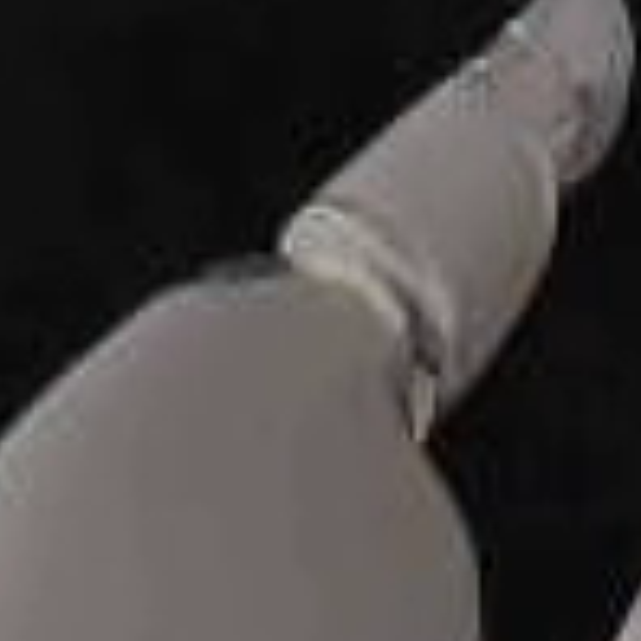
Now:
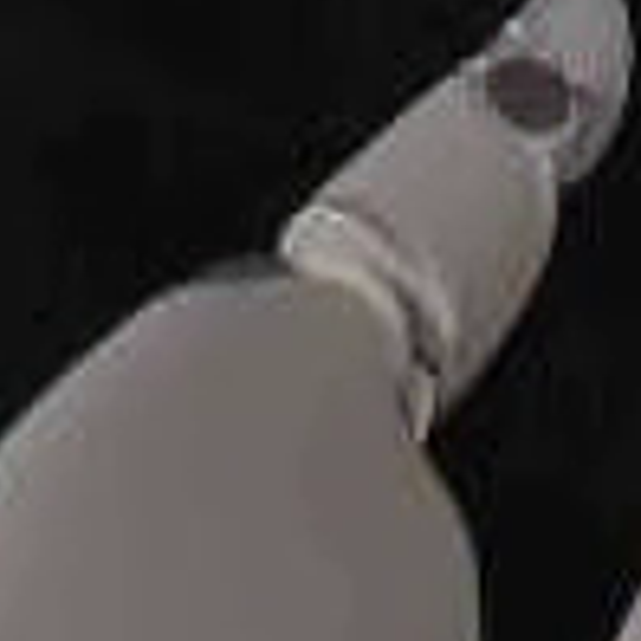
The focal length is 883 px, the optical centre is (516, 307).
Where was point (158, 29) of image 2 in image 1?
out of view
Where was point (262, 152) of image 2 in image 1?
[316, 51]
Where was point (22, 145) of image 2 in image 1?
[77, 49]
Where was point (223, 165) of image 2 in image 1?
[278, 64]
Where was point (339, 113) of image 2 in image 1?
[392, 13]
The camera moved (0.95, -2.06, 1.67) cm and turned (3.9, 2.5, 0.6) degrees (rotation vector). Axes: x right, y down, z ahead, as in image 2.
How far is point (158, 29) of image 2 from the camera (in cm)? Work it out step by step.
In image 1: out of view, so can't triangulate
Depth ≈ 84.0 cm
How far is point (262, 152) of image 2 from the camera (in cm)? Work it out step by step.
In image 1: (316, 51)
Lens distortion: too large to triangulate
Depth ≈ 77.5 cm
